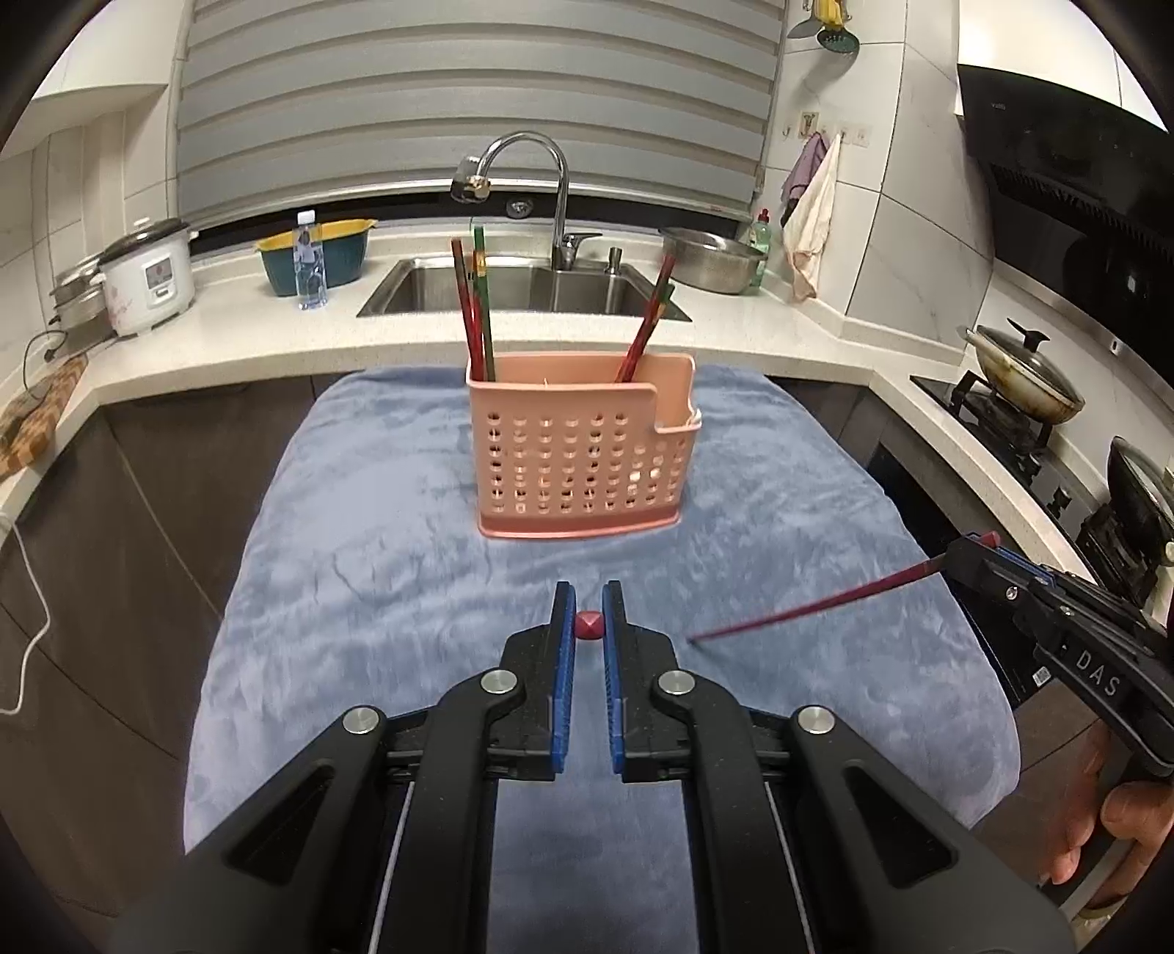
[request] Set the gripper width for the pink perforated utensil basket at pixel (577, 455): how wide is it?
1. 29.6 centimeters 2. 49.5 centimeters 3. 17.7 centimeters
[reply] 3
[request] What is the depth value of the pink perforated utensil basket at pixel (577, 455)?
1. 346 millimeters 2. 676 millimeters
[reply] 1
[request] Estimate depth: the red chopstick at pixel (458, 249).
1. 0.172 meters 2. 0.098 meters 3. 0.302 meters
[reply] 3
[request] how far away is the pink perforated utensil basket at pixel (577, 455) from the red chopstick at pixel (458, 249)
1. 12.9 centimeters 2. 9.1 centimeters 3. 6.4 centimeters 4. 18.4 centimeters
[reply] 4
